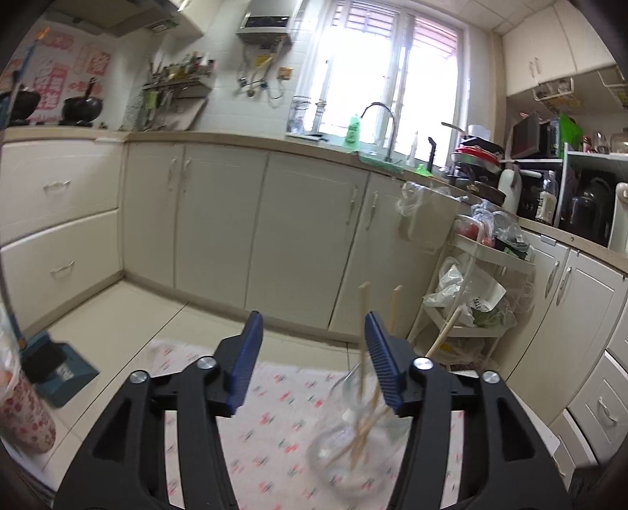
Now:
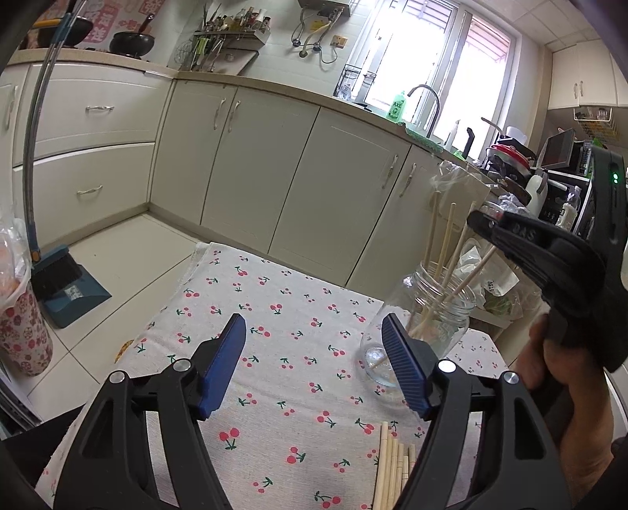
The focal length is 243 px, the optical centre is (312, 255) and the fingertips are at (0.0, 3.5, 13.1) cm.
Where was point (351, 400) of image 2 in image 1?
[304, 494]
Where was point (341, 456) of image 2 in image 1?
out of view
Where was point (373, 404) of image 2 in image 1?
[329, 494]
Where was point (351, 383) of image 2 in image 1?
[305, 478]
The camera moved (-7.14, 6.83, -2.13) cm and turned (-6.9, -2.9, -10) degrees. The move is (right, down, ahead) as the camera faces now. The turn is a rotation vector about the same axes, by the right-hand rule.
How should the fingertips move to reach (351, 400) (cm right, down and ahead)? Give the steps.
Same point in image 1: (304, 494)
Lens distortion: too large to triangulate
Depth by eye ≈ 18.6 cm
Right of the camera ≈ 3.5 cm
Down from the camera ≈ 13.0 cm
Offset = (right, down, depth) - fingertips = (3.5, 13.0, 18.6) - (0.0, 3.5, 13.1) = (3.5, 9.5, 5.5) cm
Between the fingers? no
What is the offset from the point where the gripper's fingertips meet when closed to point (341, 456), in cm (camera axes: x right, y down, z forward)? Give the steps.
Same point in image 1: out of view, so can't triangulate
Depth by eye ≈ 13.3 cm
Right of the camera ≈ 2.2 cm
Down from the camera ≈ 15.0 cm
Offset = (right, down, depth) - fingertips = (2.2, 15.0, 13.3) - (0.0, 3.5, 13.1) = (2.2, 11.5, 0.2) cm
Between the fingers? no
